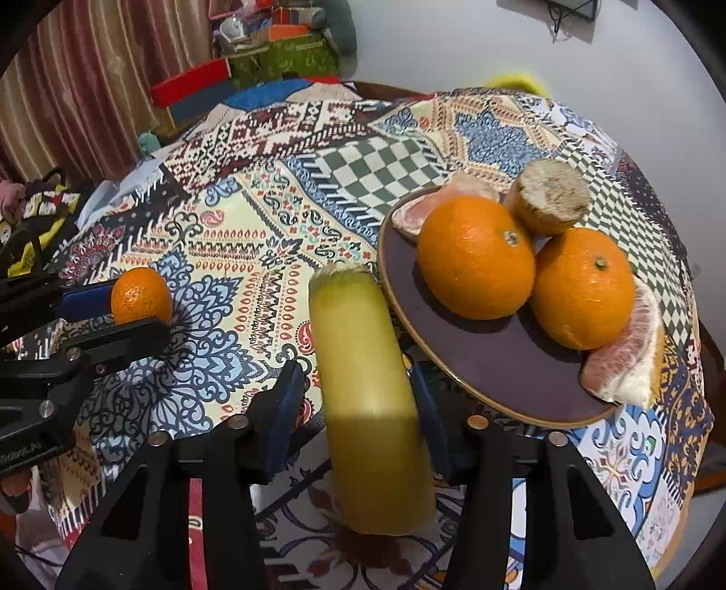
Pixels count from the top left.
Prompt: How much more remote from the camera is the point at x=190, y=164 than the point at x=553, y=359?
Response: ~118 millimeters

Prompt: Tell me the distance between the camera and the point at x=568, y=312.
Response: ~103 millimeters

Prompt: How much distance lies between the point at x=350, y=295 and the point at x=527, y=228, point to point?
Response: ~91 millimeters

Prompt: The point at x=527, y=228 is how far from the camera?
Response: ~113 millimeters

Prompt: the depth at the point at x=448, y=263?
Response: ~114 millimeters

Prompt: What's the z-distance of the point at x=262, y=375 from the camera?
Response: ~124 millimeters

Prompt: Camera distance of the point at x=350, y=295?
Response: ~114 millimeters

